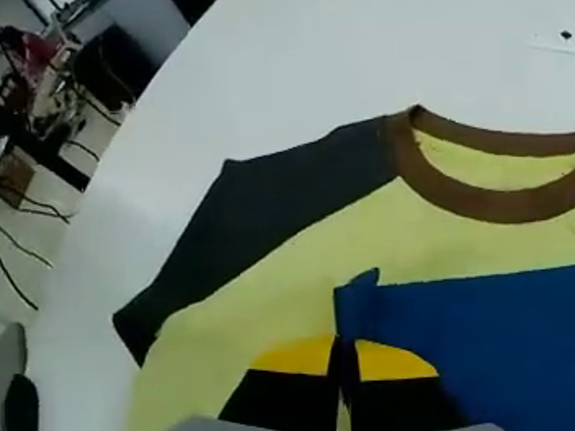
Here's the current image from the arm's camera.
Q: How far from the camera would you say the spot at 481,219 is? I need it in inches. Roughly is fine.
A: The camera is 6 inches from the spot at 481,219.
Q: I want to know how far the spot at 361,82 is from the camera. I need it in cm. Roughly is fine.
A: Somewhere near 25 centimetres.
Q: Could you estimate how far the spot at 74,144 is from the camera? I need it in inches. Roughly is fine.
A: The spot at 74,144 sits about 105 inches away.
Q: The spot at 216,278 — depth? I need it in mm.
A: Close to 219 millimetres.
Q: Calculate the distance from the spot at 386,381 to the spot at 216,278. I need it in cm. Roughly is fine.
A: They're about 16 centimetres apart.
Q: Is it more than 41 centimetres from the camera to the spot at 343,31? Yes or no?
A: no
